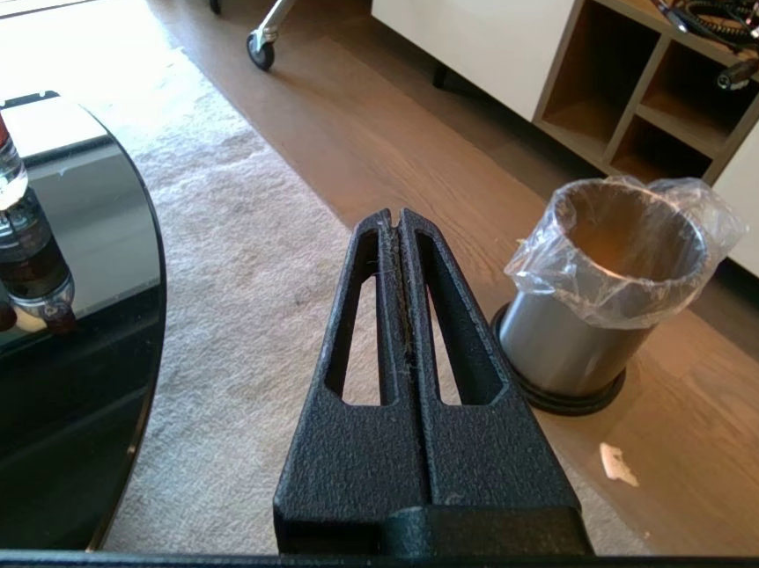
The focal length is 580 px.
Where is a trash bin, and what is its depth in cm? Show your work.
Pixel: (585, 311)
Edge pixels: (537, 226), (656, 324)
Size in the image = sqrt((656 - 537)**2 + (324 - 226)**2) = 154 px
True size ~ 18.1 cm
Depth = focal length * true size / size in the image = 580 * 18.1 / 154 = 68.2 cm
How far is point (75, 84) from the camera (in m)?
1.43
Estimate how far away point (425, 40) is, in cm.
144.1
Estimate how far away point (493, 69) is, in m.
1.28
